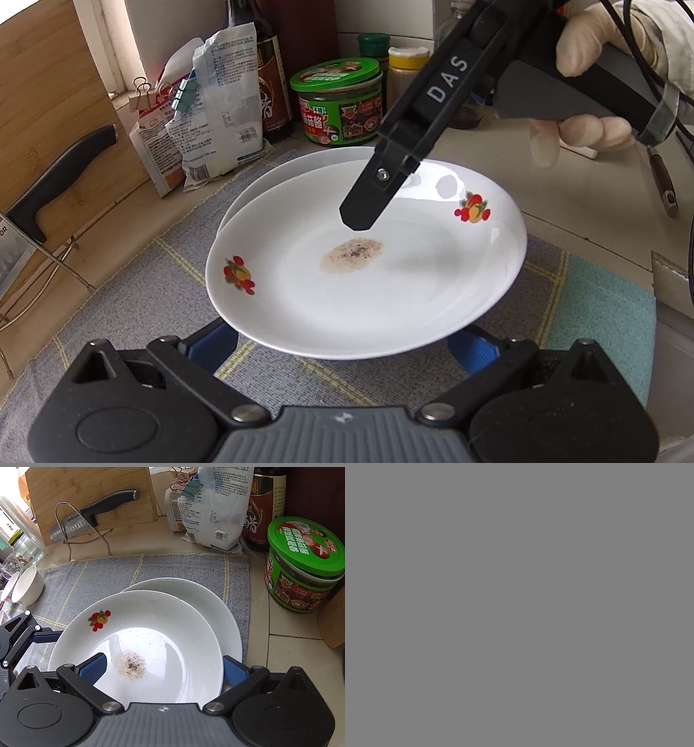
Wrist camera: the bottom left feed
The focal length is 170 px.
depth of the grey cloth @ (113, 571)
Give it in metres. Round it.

0.30m.

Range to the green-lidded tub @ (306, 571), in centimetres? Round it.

13cm.

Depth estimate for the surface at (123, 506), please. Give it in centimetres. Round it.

25cm.

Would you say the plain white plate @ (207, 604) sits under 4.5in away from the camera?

No.

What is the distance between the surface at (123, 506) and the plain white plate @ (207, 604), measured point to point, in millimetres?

221mm.

